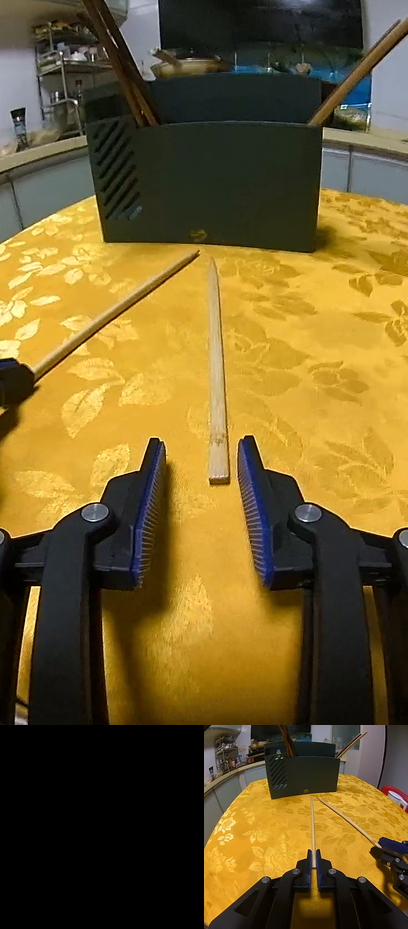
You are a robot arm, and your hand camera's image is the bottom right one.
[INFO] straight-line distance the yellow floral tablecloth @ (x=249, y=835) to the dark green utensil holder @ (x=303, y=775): 19.6 cm.
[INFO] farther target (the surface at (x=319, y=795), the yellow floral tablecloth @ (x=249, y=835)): The surface at (x=319, y=795).
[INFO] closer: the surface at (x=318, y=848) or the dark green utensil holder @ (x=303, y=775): The surface at (x=318, y=848).
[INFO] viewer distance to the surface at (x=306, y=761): 20.8 cm.
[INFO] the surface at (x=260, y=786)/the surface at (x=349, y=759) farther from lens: The surface at (x=349, y=759).
